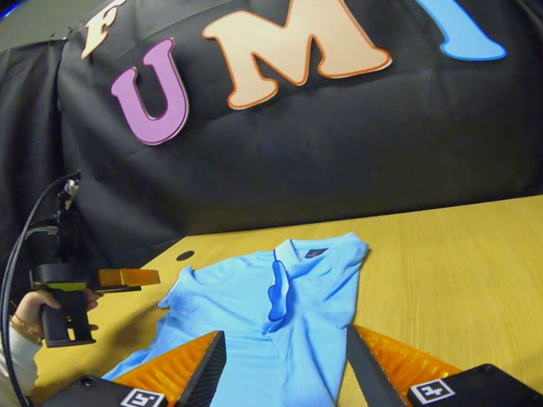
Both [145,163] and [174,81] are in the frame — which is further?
[145,163]

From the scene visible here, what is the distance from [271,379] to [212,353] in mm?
145

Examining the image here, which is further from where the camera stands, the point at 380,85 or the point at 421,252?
the point at 380,85

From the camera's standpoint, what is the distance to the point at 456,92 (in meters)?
0.351

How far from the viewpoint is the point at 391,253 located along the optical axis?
0.362 meters

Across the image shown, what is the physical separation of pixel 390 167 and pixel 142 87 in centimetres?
66.5

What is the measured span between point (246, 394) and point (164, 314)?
0.258 m

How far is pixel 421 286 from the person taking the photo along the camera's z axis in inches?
10.33

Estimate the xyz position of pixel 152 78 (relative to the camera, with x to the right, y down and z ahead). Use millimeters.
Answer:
(-316, -384, 546)

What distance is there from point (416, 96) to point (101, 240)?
1102 millimetres

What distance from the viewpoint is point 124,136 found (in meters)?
0.653

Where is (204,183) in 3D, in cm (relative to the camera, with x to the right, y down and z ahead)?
(-17.5, -6.0, 64.3)

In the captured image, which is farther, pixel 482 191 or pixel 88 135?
pixel 88 135

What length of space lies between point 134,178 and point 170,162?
170 mm

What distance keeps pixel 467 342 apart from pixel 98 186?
1.063m

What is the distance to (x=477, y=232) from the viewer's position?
0.319 m

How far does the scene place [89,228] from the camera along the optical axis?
80.6 cm

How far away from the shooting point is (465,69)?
1.046 ft

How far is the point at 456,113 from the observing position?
14.51 inches

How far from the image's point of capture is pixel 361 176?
0.503 m

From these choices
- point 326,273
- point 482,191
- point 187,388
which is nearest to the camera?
point 187,388

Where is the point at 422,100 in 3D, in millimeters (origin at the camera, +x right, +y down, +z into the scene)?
(285, -233, 389)

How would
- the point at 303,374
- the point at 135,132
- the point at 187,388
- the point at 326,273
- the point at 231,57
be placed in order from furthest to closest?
the point at 135,132, the point at 231,57, the point at 326,273, the point at 303,374, the point at 187,388
